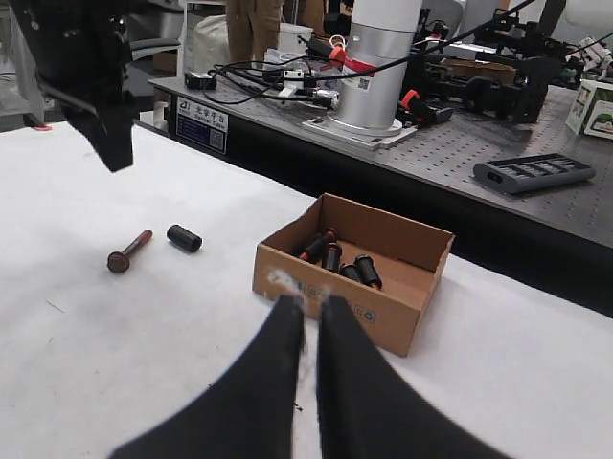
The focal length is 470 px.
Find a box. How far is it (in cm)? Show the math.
Position in the image: (407, 249)
Opposite edges: (278, 231), (430, 296)
Span in pixels = sqrt((430 - 278)**2 + (296 - 231)**2) = 165 px
Real span ~ 16.2 cm
Depth = focal length * real span / span in pixels = 470 * 16.2 / 165 = 46.1 cm
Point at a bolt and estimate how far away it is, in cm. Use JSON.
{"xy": [118, 263], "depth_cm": 41.8}
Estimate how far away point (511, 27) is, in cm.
128.6
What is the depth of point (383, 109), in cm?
69.4
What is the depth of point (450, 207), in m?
0.579
